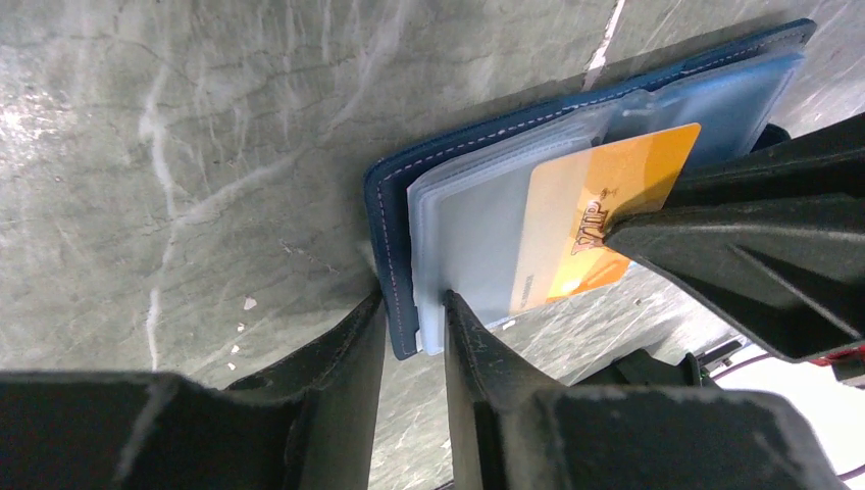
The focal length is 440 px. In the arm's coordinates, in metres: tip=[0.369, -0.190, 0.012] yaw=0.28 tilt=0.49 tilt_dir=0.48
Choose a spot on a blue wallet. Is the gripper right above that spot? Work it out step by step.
Blue wallet: at (389, 178)
Where the gripper would land: (413, 299)
Offset right in the image ≈ -0.005 m
Offset up in the image ≈ 0.052 m
Image right, in the arm's axes = (cos(yaw), sin(yaw)) = (cos(0.28), sin(0.28)) = (0.961, 0.276)
Image up, in the arm's axes = (-sin(yaw), cos(yaw)) = (-0.276, 0.961)
Move = offset right × image right + offset up × image up = -0.005 × (0.961, 0.276) + 0.052 × (-0.276, 0.961) = (-0.019, 0.049) m
Target = tip + move = (0.369, -0.190) + (-0.019, 0.049) = (0.350, -0.141) m
Length of the move = √((-0.019)² + 0.049²) = 0.053 m
Lined up (within 0.02 m)? 0.053 ≥ 0.02, so no
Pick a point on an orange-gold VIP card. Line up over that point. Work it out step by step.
Orange-gold VIP card: at (608, 181)
Where the gripper would land: (413, 299)
Offset right in the image ≈ 0.064 m
Offset up in the image ≈ 0.036 m
Image right, in the arm's axes = (cos(yaw), sin(yaw)) = (cos(0.28), sin(0.28)) = (0.961, 0.276)
Image up, in the arm's axes = (-sin(yaw), cos(yaw)) = (-0.276, 0.961)
Move = offset right × image right + offset up × image up = 0.064 × (0.961, 0.276) + 0.036 × (-0.276, 0.961) = (0.052, 0.052) m
Target = tip + move = (0.369, -0.190) + (0.052, 0.052) = (0.421, -0.138) m
Length of the move = √(0.052² + 0.052²) = 0.074 m
Lined up before moving (within 0.02 m)? 0.074 ≥ 0.02, so no
